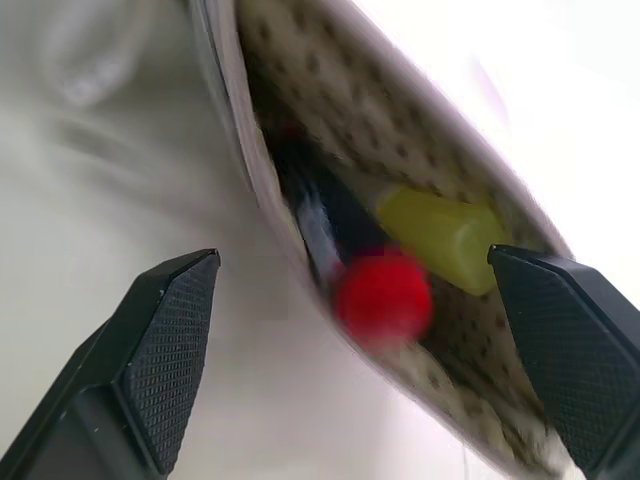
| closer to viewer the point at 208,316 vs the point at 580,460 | the point at 580,460 |
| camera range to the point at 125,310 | 66 millimetres |
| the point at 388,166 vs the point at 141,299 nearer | the point at 141,299 |
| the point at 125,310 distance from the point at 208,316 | 29 millimetres |
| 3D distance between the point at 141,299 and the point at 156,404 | 18 millimetres |
